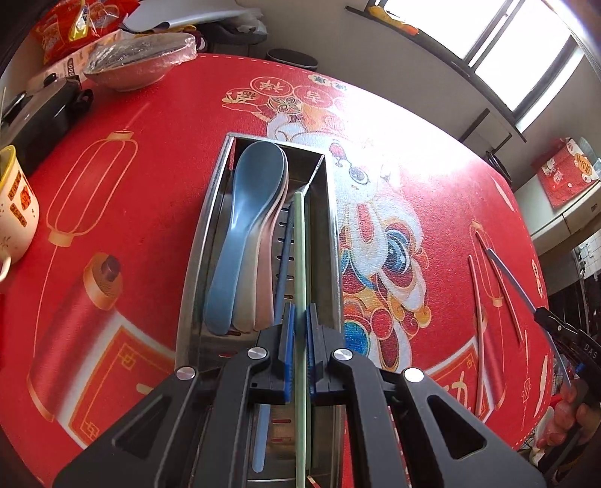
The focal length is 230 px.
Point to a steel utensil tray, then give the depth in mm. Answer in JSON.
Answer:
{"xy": [193, 255], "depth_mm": 126}

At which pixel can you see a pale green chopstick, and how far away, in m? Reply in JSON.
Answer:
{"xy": [299, 240], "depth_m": 0.138}

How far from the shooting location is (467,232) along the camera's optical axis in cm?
29.6

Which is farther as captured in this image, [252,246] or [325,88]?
[325,88]

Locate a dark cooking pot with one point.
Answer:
(38, 116)

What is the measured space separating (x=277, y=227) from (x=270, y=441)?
172 mm

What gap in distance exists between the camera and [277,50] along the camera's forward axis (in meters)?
0.751

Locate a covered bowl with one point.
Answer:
(138, 62)

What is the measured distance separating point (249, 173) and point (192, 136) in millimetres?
117

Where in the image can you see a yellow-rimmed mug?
[11, 210]

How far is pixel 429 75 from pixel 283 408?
143.2cm

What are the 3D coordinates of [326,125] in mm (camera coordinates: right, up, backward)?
(39, 176, -293)

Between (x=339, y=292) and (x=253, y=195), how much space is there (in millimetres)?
92

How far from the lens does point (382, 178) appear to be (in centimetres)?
27.5

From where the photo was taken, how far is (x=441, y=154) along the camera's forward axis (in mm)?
392

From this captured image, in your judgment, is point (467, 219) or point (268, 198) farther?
point (467, 219)

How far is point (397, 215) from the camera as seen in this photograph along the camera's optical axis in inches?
9.94

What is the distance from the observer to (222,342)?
14.5cm

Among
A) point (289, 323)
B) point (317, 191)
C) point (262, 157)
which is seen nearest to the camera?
point (289, 323)

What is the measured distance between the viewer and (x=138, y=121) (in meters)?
0.207

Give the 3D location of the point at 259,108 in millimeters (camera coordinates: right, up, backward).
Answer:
(-54, 193, -271)

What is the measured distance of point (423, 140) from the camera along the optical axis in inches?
15.19
